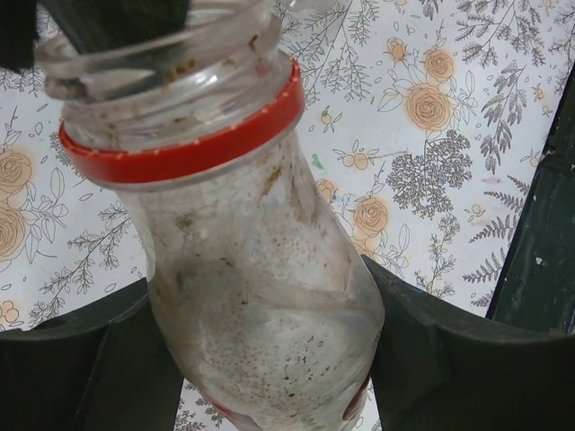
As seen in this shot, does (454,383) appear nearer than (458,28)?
Yes

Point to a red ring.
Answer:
[181,153]

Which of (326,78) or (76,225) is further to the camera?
(326,78)

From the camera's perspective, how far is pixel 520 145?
0.296 metres

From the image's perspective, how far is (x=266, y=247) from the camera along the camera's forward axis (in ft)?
0.259

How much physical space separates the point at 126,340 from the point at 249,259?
33 millimetres

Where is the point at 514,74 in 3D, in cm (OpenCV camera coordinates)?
(20.6, -12.7, 30.6)

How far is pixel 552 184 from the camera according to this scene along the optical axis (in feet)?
0.979

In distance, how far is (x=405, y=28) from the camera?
29.5cm

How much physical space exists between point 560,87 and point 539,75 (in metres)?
0.022

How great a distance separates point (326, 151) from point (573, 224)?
0.223m

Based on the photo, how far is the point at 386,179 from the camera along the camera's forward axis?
0.889ft

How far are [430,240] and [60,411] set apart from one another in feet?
0.853

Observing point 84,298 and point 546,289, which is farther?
point 546,289

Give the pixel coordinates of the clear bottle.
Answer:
[243, 216]

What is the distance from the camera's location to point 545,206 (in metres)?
0.294

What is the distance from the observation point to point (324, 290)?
0.085 metres

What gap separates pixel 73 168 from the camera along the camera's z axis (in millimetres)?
235

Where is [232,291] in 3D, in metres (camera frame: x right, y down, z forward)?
(-0.011, 0.016, 0.080)
